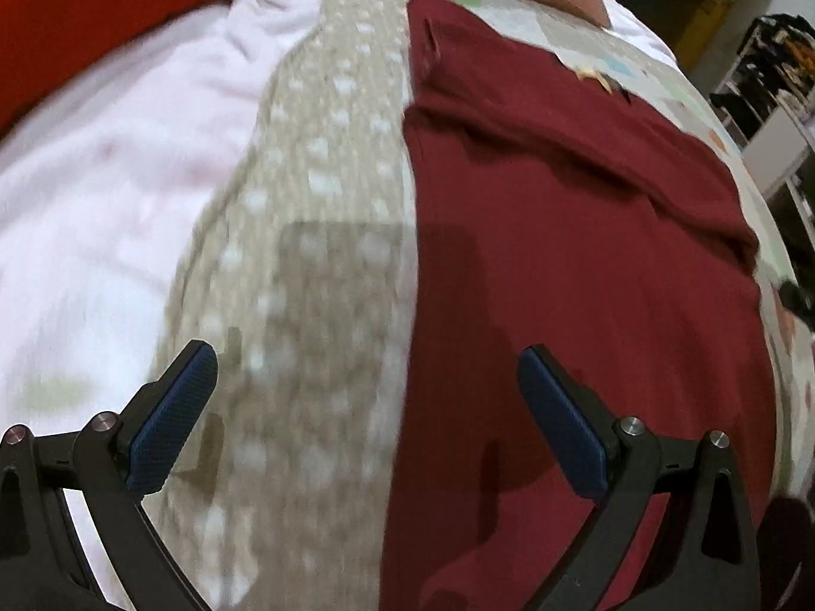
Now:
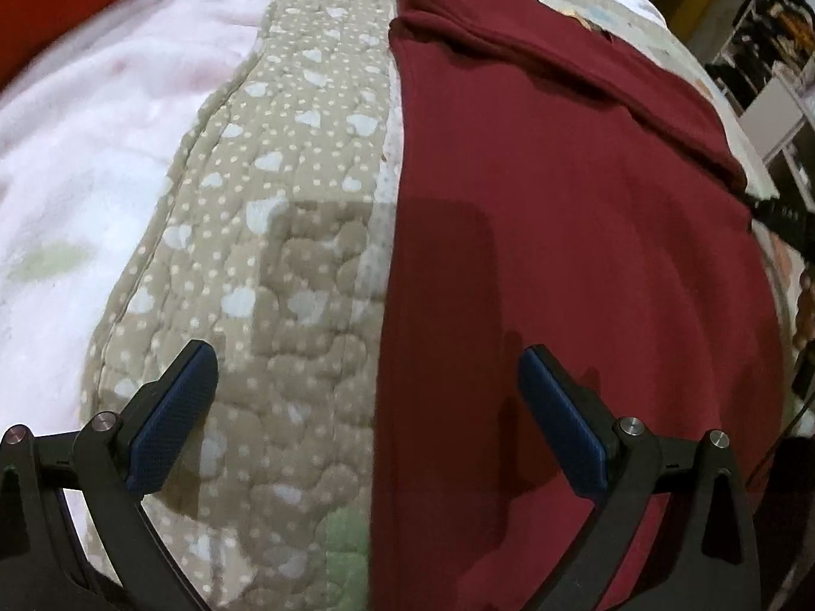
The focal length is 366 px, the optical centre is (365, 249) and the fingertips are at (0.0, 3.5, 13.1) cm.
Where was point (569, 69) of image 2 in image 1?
[594, 160]
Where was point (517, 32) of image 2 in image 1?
[541, 115]
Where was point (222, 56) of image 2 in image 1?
[218, 150]
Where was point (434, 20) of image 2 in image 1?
[454, 107]
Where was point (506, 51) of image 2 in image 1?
[530, 141]
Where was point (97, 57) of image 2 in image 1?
[83, 135]
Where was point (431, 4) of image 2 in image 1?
[450, 86]
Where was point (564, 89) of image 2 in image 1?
[589, 181]
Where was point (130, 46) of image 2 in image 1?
[118, 125]
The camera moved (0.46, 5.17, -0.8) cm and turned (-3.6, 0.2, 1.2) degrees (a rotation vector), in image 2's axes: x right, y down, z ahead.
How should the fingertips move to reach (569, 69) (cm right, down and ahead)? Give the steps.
Same point in image 1: (594, 160)
Lens distortion: too large to triangulate
Depth ≈ 20.4 cm
Right of the camera ≈ 14.2 cm
Down from the camera ≈ -12.5 cm
Offset = (right, down, depth) - fingertips = (14.2, -12.5, 20.4) - (0.0, 3.5, 13.1) = (14.2, -16.0, 7.3) cm
Is that point where the fingertips would close? no
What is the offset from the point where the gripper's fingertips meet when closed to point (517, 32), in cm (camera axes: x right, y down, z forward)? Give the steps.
Same point in image 1: (541, 115)
Lens distortion: too large to triangulate
Depth ≈ 20.9 cm
Right of the camera ≈ 10.7 cm
Down from the camera ≈ -15.3 cm
Offset = (right, down, depth) - fingertips = (10.7, -15.3, 20.9) - (0.0, 3.5, 13.1) = (10.7, -18.8, 7.8) cm
Is that point where the fingertips would close? no
